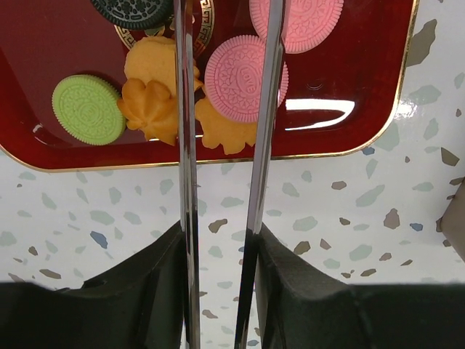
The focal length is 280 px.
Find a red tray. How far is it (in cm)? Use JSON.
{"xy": [339, 105], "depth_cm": 16.8}
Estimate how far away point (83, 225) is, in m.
0.241
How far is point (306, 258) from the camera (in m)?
0.246
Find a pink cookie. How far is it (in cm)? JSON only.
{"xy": [235, 67], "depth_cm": 14.5}
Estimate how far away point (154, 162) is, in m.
0.178
